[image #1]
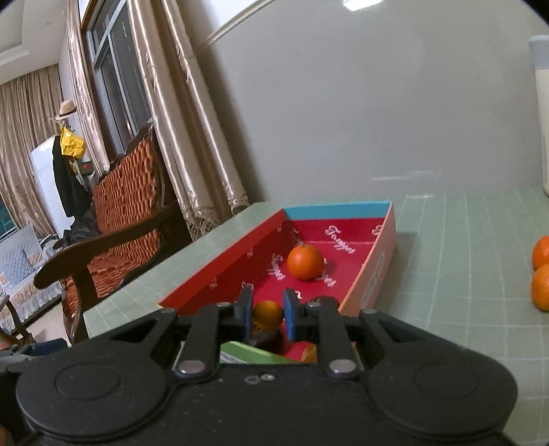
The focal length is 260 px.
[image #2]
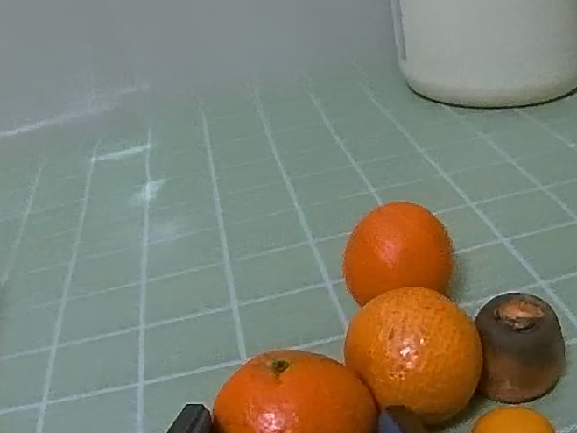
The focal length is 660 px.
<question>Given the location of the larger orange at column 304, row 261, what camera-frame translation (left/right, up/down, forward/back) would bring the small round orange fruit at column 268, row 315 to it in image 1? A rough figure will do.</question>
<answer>40mm right / 10mm up / 151mm forward.</answer>
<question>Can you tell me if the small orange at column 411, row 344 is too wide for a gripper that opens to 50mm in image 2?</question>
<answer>Nope.</answer>
